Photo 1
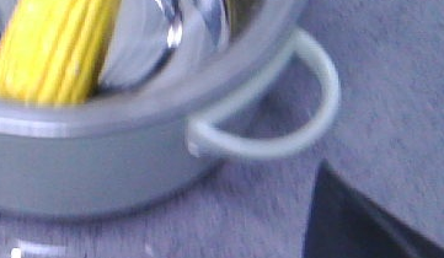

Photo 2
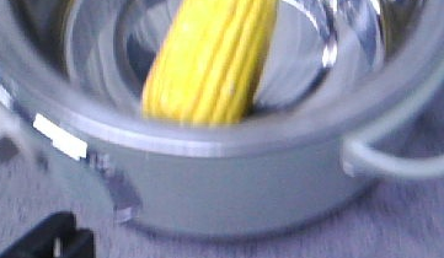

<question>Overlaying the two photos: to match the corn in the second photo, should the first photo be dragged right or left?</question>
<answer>Right</answer>
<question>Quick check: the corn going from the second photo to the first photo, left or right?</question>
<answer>Left</answer>
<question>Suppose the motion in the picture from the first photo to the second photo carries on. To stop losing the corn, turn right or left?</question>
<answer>Right</answer>
